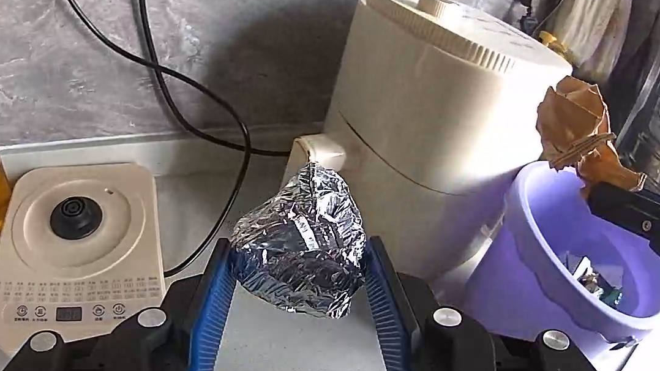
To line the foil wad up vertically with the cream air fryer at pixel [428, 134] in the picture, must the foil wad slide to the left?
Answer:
No
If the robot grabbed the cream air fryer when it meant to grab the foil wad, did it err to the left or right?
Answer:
Right
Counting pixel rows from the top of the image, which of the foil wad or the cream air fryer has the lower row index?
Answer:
The cream air fryer
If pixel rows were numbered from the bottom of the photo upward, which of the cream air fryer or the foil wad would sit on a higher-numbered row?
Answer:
The cream air fryer
